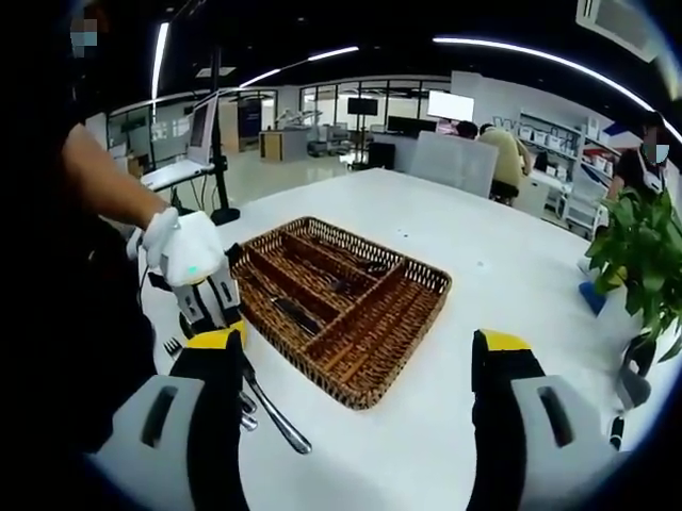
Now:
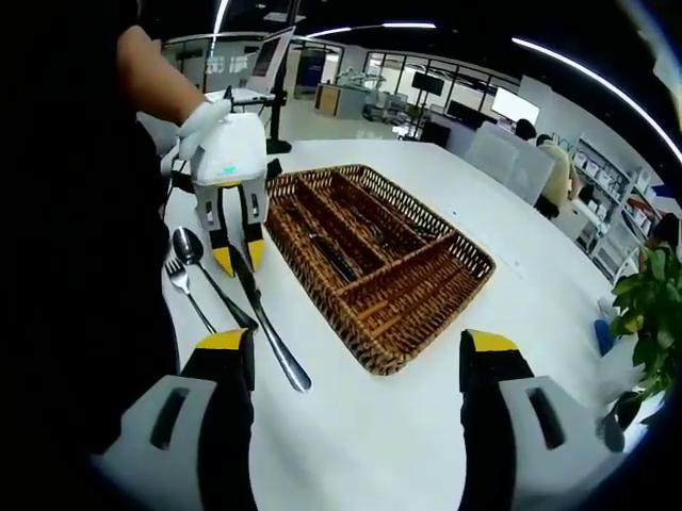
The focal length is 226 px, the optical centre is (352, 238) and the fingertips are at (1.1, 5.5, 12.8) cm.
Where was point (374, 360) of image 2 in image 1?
[349, 399]
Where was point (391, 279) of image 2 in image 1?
[353, 322]
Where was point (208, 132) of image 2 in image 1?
[166, 240]
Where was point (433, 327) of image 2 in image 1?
[401, 355]
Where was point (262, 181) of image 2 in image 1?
[226, 270]
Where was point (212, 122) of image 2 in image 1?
[167, 230]
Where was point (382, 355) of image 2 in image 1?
[352, 394]
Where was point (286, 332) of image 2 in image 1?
[280, 400]
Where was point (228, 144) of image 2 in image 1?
[185, 246]
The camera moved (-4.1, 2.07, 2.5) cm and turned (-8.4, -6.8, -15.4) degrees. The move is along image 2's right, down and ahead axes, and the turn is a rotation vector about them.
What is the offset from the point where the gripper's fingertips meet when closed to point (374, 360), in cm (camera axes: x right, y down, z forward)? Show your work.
Same point in image 1: (349, 399)
Lens distortion: too large to triangulate
Depth: about 19.0 cm
Right of the camera: about 2.1 cm
Down from the camera: about 11.5 cm
Offset = (right, down, depth) - fingertips = (2.1, 11.5, 19.0) - (1.1, 5.5, 12.8) = (1.0, 6.0, 6.2) cm
Between the fingers? no
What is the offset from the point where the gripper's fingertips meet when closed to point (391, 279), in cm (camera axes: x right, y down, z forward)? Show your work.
Same point in image 1: (353, 322)
Lens distortion: too large to triangulate
Depth: about 29.0 cm
Right of the camera: about 5.2 cm
Down from the camera: about 5.4 cm
Offset = (right, down, depth) - fingertips = (5.2, 5.4, 29.0) - (1.1, 5.5, 12.8) = (4.1, -0.1, 16.2) cm
Between the fingers? no
